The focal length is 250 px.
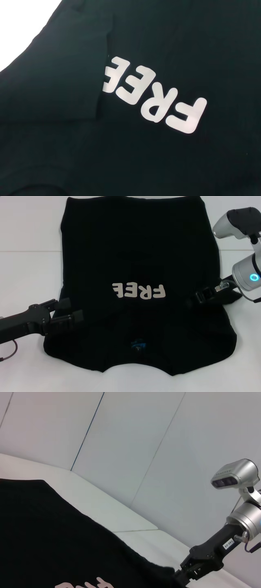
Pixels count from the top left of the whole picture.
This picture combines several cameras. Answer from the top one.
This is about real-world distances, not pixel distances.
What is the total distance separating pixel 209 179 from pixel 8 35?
39.7 centimetres

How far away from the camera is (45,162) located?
0.995 ft

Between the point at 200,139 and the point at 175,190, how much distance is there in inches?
2.28

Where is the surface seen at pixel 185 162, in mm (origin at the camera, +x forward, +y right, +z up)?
(259, 54, -67)

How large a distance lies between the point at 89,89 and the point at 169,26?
142 mm

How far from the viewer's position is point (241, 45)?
0.992 ft

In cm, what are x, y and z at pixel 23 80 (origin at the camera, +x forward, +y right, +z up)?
(37.4, -16.4, 2.8)

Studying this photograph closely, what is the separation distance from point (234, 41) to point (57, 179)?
0.269 metres

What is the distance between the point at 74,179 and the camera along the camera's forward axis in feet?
0.930

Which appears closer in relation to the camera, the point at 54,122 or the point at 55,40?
the point at 54,122

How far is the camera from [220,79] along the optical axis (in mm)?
290

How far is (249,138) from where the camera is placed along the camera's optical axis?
0.252m

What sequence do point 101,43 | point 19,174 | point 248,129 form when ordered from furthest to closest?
point 101,43 > point 19,174 > point 248,129

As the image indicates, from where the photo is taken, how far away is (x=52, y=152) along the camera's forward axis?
307 millimetres

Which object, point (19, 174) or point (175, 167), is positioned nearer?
point (175, 167)

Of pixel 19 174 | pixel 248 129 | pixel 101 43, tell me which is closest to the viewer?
pixel 248 129

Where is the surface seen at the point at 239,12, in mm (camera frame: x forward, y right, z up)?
(325, 139, 112)

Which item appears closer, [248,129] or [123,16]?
[248,129]

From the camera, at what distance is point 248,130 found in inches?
10.07

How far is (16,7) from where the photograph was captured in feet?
1.522

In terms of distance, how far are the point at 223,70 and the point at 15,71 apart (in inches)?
11.90

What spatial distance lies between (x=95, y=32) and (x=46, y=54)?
8.5 centimetres

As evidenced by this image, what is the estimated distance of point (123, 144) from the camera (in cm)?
28.7
